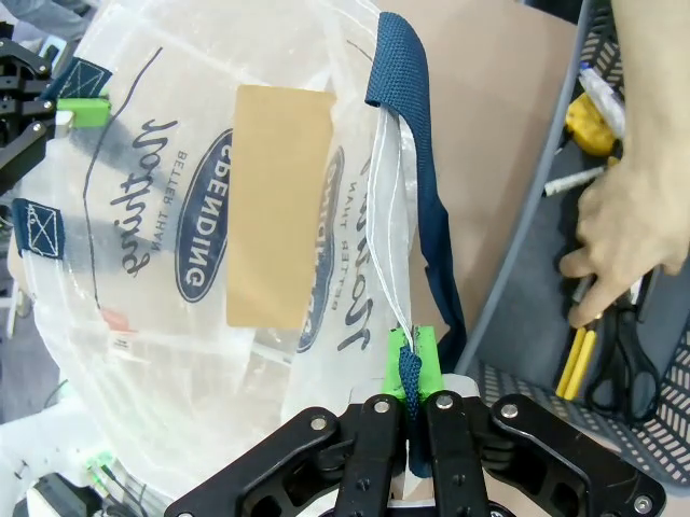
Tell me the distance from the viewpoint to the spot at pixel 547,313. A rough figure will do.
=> 29cm, roughly.
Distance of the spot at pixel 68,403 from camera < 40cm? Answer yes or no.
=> No.
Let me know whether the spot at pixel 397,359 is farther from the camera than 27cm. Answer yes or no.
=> No.
